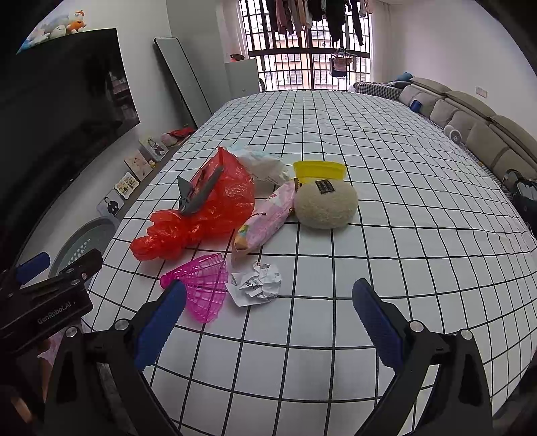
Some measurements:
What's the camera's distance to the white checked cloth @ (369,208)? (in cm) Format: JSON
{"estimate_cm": 24.9}
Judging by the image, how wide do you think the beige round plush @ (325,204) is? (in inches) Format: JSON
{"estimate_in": 1.9}
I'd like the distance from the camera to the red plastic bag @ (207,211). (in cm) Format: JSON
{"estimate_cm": 21.6}
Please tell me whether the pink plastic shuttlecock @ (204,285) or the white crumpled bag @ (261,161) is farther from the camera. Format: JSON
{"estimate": "white crumpled bag"}
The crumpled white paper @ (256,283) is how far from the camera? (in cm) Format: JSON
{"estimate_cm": 17.0}
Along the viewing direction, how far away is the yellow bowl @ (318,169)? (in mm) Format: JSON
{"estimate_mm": 236}
